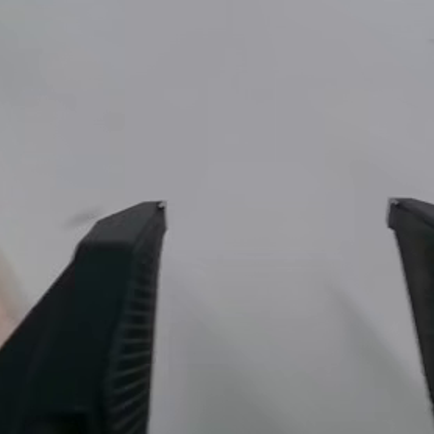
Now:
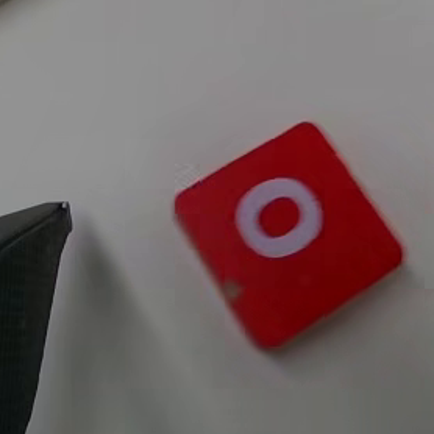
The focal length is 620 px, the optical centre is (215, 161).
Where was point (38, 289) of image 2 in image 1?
on the gripper
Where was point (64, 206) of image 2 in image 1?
on the gripper
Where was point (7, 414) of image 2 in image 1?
on the gripper
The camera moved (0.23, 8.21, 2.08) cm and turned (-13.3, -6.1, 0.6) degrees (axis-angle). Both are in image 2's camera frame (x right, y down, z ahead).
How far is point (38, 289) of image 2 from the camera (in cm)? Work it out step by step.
Same point in image 1: it moves with the camera, so can't triangulate
Depth by eye ≈ 8.8 cm
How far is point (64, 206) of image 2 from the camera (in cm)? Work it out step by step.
Same point in image 1: it moves with the camera, so can't triangulate
Depth by eye ≈ 9.0 cm
